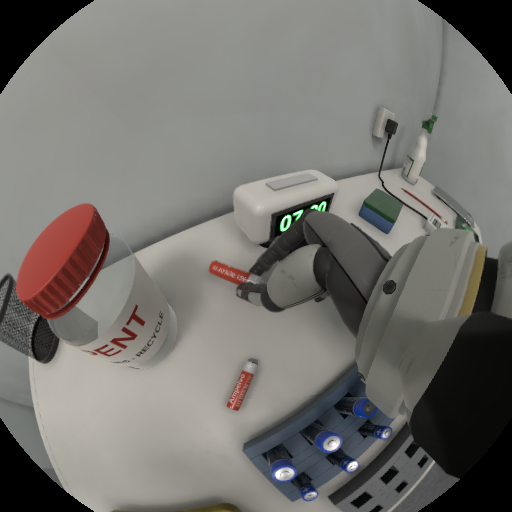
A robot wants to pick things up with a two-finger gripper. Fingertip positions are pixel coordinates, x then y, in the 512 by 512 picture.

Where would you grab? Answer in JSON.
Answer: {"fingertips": [[224, 377], [261, 392]]}

